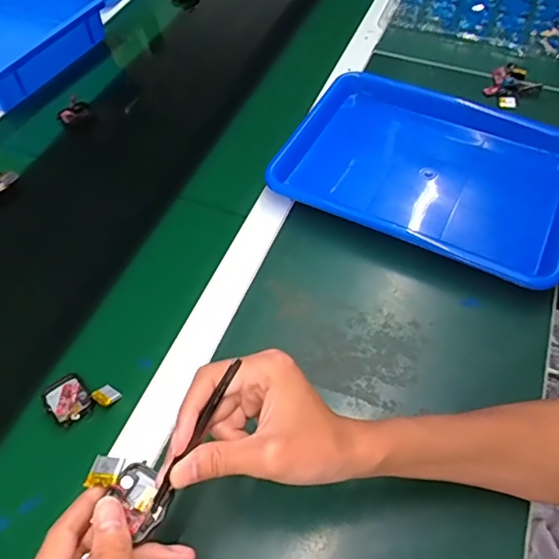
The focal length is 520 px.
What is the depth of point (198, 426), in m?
0.32
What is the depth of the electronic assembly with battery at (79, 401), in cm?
47.5
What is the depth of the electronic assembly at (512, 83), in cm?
74.3
